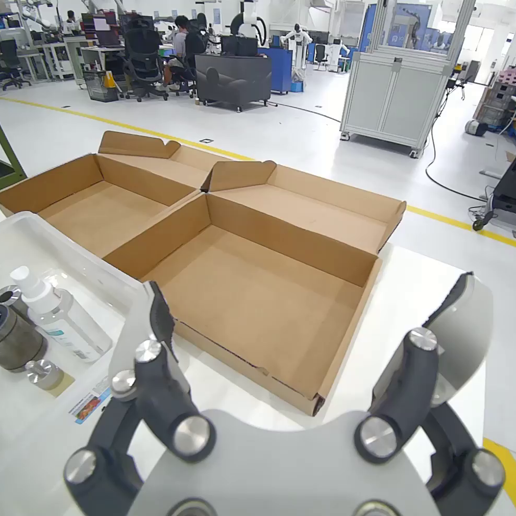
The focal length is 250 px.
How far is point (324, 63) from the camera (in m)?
5.15
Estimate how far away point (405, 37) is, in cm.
195.8
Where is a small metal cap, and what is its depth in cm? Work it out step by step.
Pixel: (44, 374)
Edge pixels: (28, 363), (59, 384)
Size in pixels = sqrt((59 - 28)**2 + (384 - 363)**2) = 37 px
Actual size ~ 3.7 cm
Depth = focal length * actual size / size in pixels = 250 * 3.7 / 37 = 25.0 cm
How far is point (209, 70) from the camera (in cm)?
297.4
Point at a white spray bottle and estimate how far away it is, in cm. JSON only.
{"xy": [61, 317], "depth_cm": 23.4}
